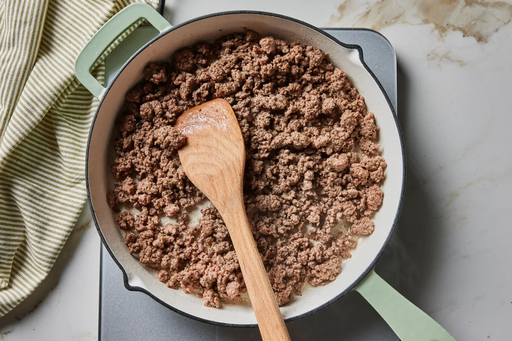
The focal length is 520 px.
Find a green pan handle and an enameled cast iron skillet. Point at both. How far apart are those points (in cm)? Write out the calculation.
Green pan handle: at (109, 38), depth ≈ 45.9 cm
Enameled cast iron skillet: at (374, 103), depth ≈ 47.6 cm
Offset across the image ≈ 24.4 cm
Depth offset = 47.6 - 45.9 = 1.7 cm
Total distance = sqrt(offset across the image^2 + depth offset^2) = sqrt(24.4^2 + 1.7^2) = 24.5 cm
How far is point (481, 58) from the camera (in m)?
0.517
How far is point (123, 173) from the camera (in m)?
0.488
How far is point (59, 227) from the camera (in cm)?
49.7
